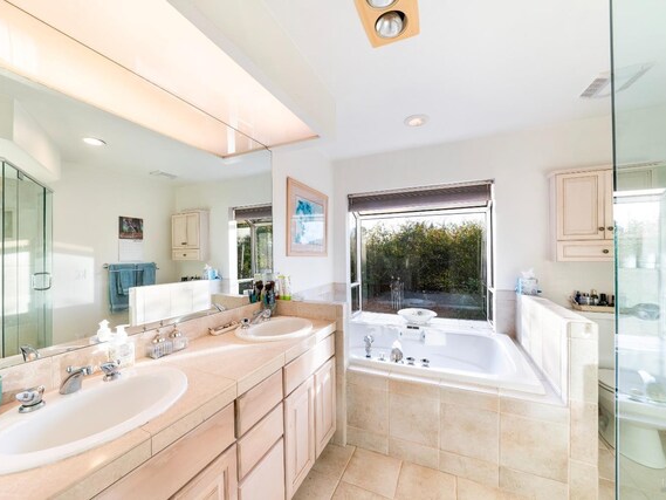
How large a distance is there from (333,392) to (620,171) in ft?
6.03

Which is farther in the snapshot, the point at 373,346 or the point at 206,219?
the point at 373,346

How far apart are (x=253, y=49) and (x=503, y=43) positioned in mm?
1296

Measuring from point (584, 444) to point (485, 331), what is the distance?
119 centimetres

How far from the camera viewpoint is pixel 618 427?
1.14 meters

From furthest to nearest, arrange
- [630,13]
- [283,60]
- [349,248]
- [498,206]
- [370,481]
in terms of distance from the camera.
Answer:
[349,248] > [498,206] > [370,481] > [283,60] > [630,13]

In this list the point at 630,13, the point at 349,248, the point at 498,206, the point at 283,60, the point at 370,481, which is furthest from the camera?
the point at 349,248

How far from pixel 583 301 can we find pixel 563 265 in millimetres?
322

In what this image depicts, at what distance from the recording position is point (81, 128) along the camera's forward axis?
1.16m

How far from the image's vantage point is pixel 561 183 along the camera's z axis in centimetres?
237

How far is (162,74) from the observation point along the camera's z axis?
129 centimetres

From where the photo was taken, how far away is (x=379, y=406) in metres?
1.92

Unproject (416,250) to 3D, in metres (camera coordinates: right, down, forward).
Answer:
(0.91, 0.00, 3.15)

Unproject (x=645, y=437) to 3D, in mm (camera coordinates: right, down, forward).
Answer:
(1123, 674, 1045)

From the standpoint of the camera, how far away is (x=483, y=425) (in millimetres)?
1703

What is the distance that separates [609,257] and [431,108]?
1805 millimetres

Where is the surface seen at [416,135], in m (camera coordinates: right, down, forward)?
(0.75, -1.04, 2.59)

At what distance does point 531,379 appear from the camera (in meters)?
1.80

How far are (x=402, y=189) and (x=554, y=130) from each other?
4.41ft

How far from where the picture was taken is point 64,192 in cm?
109

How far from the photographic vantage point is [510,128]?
2.50 m

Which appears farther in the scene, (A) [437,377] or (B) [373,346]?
(B) [373,346]
